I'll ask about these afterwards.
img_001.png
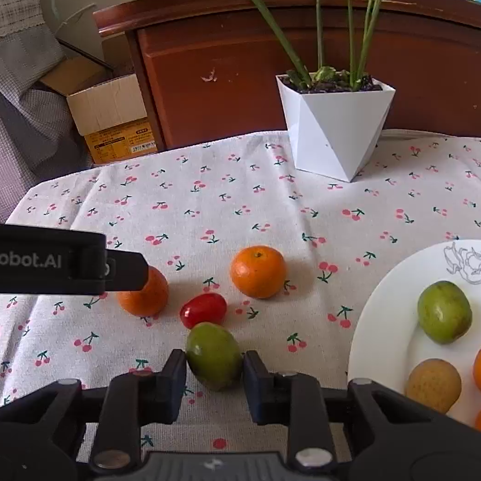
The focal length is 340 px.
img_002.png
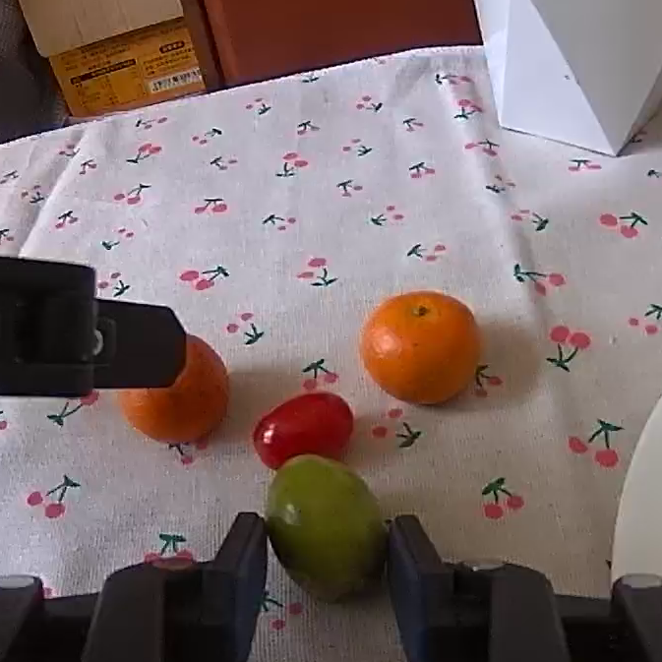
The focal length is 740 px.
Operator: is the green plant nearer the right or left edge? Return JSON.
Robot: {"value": "right"}
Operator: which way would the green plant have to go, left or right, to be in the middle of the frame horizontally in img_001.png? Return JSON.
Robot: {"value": "left"}
